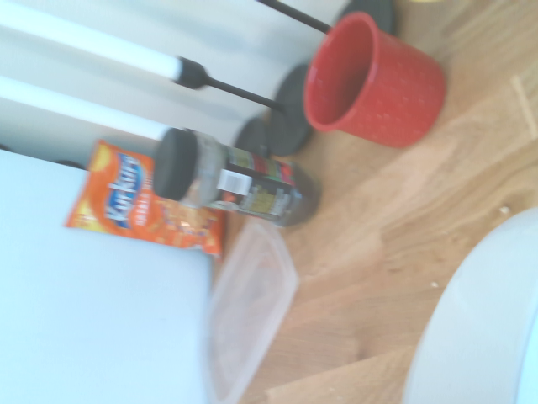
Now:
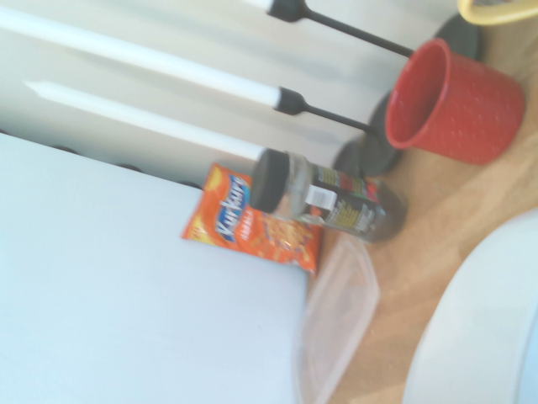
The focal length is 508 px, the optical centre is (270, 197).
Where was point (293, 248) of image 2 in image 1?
[196, 232]
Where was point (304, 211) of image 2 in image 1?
[217, 198]
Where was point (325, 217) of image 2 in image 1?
[239, 203]
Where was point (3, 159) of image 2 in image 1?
out of view
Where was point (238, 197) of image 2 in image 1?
[130, 178]
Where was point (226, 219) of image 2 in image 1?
[117, 203]
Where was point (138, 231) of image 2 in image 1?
[12, 222]
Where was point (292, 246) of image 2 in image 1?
[194, 230]
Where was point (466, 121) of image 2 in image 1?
[393, 103]
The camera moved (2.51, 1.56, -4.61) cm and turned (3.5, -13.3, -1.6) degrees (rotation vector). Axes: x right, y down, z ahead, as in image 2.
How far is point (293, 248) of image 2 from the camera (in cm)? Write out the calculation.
In image 1: (196, 232)
Lens distortion: small
Corrected for the turn = (196, 232) rotated by (-3.5, 13.3, 1.6) degrees = (313, 263)
Disparity in x = 313 − 293 = 20 px
Pixels from centre = 313 − 270 = 43 px
Depth = (focal length × move right − pixels from centre × move ahead) ÷ disparity = (508 × 2.51 − 43 × (-4.61)) ÷ 20 = (1275.08 − (-198.23)) ÷ 20 = 1473.31 ÷ 20 = 73.7 cm
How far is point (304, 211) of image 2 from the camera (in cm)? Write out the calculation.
In image 1: (217, 198)
Lens distortion: small
Corrected for the turn = (217, 198) rotated by (-3.5, 13.3, 1.6) degrees = (335, 229)
Disparity in x = 335 − 304 = 31 px
Pixels from centre = 335 − 270 = 65 px
Depth = (focal length × move right − pixels from centre × move ahead) ÷ disparity = (508 × 2.51 − 65 × (-4.61)) ÷ 31 = (1275.08 − (-299.65)) ÷ 31 = 1574.73 ÷ 31 = 50.8 cm
